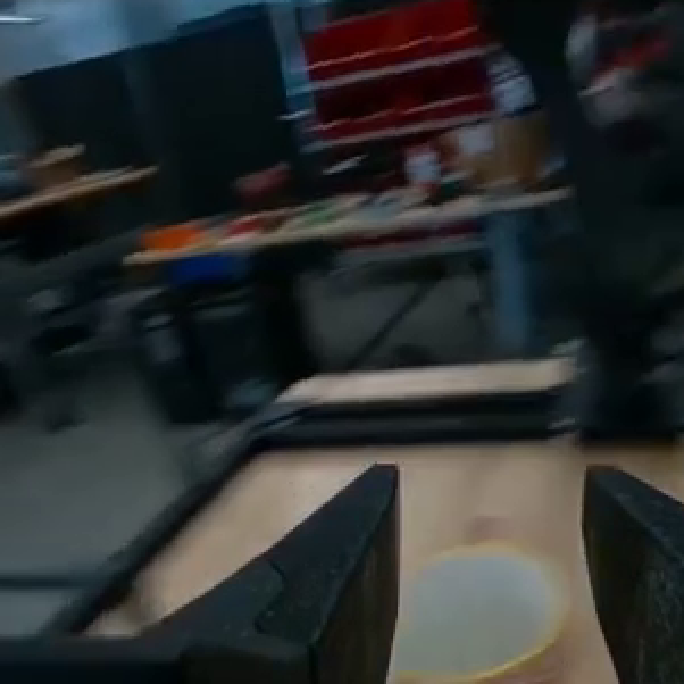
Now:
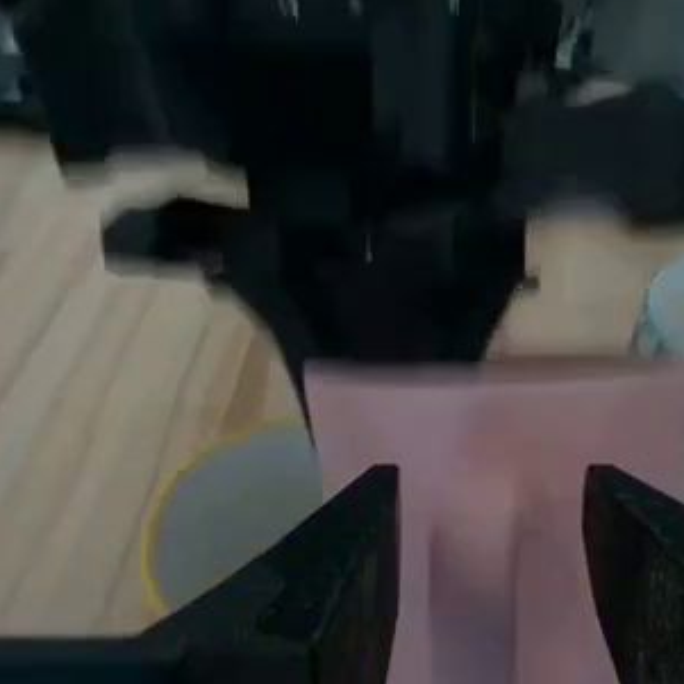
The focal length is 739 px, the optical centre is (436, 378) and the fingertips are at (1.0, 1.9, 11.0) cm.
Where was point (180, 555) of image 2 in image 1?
[422, 653]
